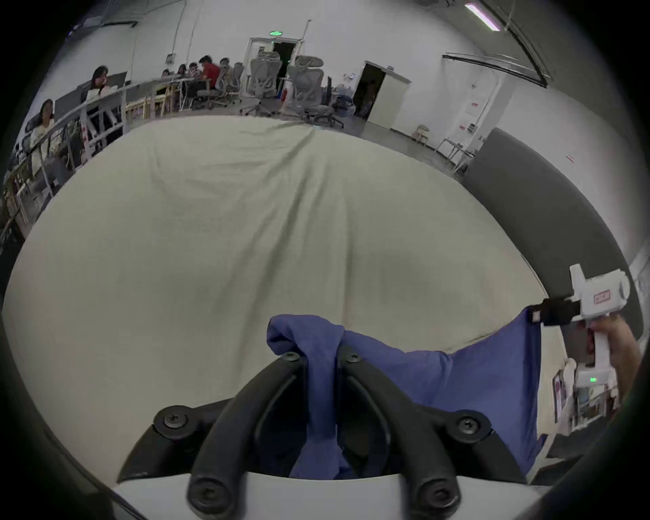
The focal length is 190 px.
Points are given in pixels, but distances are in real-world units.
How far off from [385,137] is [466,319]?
4925 mm

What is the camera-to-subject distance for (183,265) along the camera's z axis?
0.684 ft

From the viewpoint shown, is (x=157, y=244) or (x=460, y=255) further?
(x=460, y=255)

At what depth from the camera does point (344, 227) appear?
0.340 metres

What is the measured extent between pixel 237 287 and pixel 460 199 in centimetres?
101.1

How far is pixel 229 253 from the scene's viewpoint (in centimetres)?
24.1

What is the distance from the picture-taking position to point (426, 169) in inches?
36.15

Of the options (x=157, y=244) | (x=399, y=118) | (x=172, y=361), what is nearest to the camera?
(x=172, y=361)

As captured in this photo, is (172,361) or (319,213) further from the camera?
(319,213)

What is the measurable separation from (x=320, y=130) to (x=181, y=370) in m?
0.948

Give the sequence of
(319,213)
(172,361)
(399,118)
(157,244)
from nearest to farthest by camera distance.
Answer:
1. (172,361)
2. (157,244)
3. (319,213)
4. (399,118)

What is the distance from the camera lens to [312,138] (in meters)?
0.634

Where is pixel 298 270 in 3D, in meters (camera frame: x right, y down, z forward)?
(-0.036, 0.013, 0.257)

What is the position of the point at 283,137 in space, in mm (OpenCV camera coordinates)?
(-142, -424, 568)

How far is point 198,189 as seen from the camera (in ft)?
0.991

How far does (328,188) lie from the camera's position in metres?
0.411

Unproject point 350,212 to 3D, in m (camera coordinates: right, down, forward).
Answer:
(0.050, -0.096, 0.376)

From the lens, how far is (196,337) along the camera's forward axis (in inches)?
6.54

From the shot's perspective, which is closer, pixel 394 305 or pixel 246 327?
pixel 246 327

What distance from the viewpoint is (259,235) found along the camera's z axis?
27.4cm

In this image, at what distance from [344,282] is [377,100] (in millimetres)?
7057

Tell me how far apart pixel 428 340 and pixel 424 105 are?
7.765m

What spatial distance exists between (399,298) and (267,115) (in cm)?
373.7
